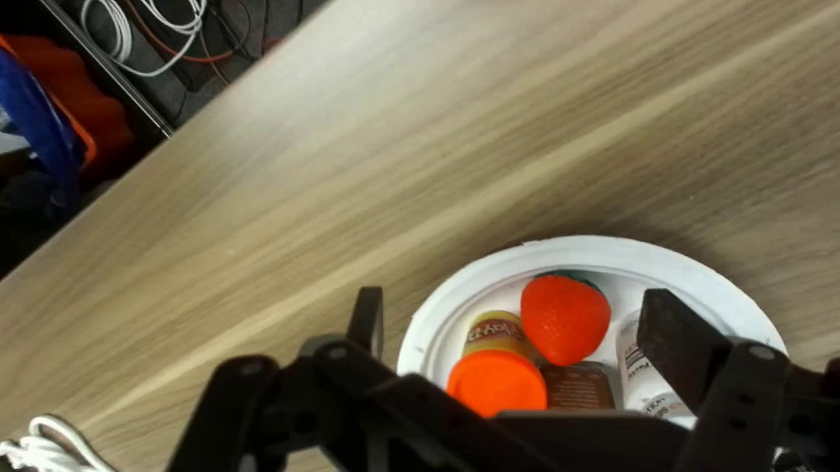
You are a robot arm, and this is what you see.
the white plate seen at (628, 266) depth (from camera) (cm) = 24.2
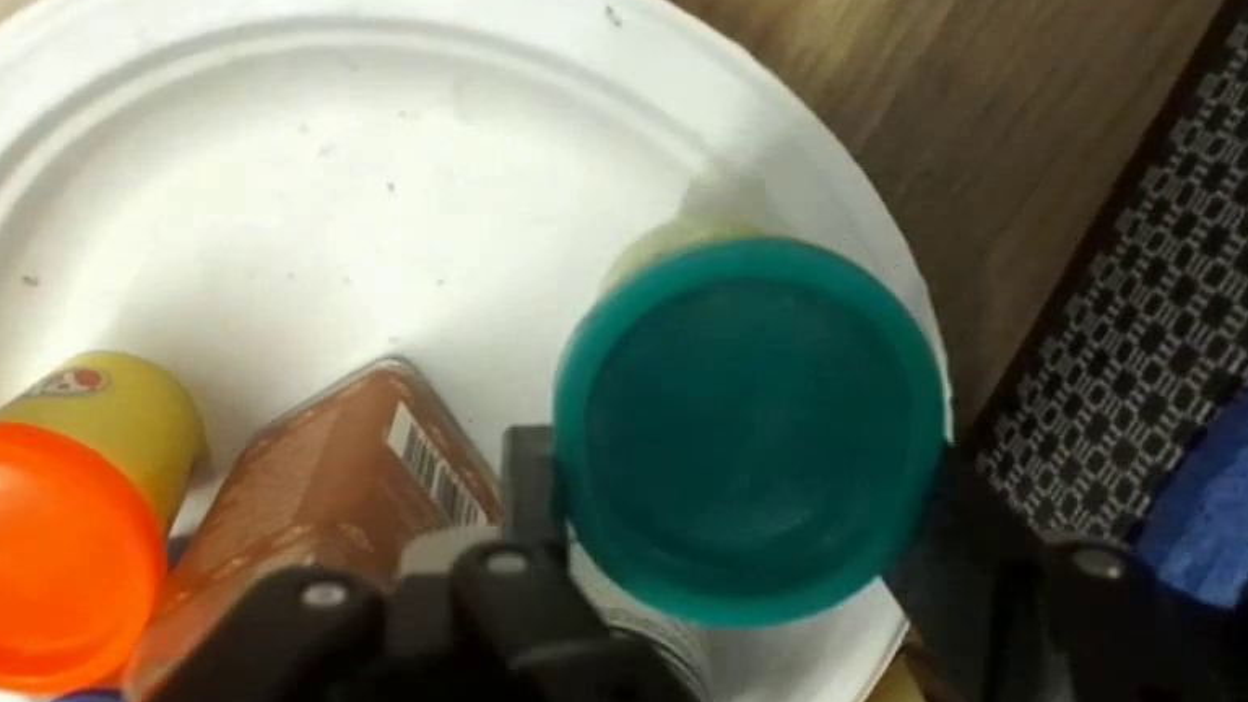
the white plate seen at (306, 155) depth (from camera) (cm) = 22.7
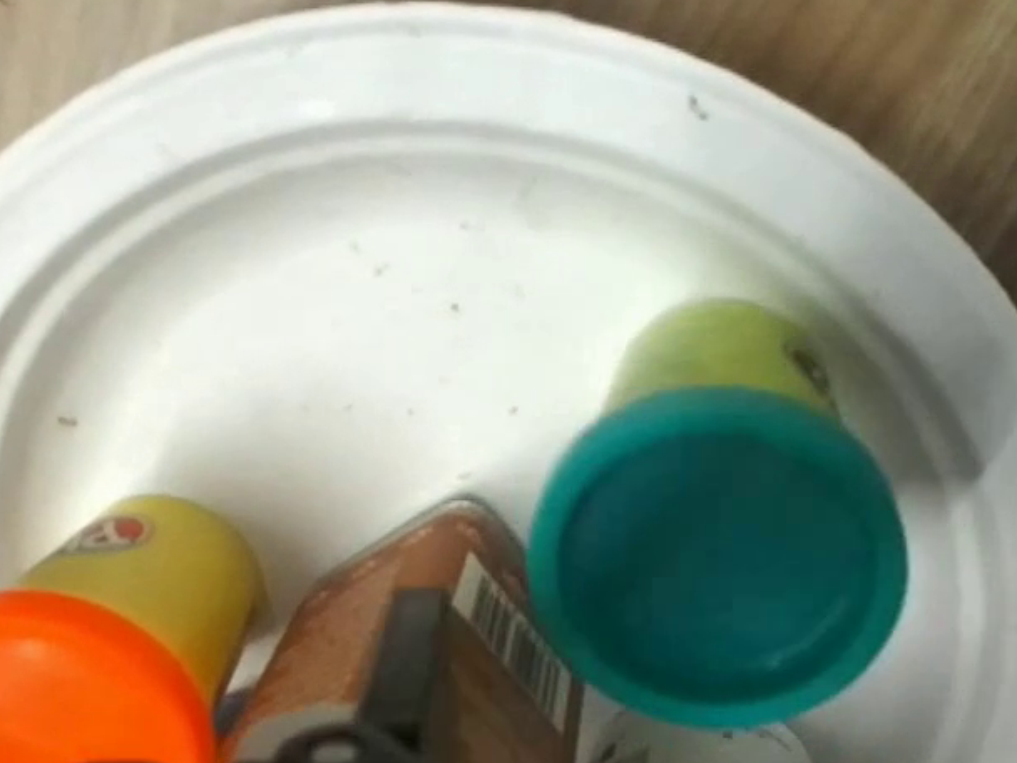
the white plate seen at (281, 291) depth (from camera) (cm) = 21.1
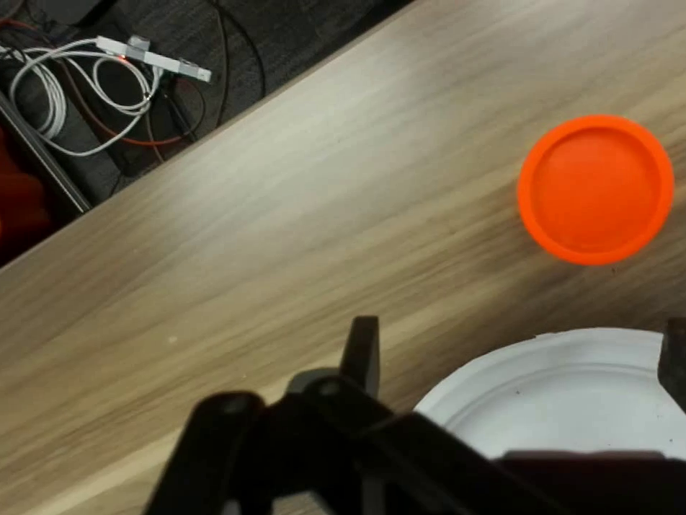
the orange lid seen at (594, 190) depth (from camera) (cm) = 18.1
